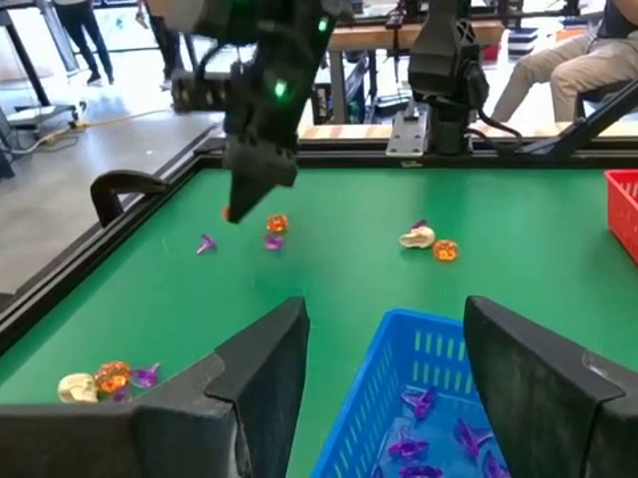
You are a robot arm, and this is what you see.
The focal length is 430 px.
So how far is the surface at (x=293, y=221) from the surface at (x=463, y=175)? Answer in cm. 23.4
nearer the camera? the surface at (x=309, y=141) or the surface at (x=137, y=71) surface at (x=309, y=141)
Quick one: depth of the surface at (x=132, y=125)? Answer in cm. 373.6
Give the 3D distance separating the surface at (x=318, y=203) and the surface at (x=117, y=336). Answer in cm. 26.5
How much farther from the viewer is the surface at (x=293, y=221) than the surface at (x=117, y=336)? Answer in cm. 13.2
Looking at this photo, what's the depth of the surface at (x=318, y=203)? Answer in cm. 53.1
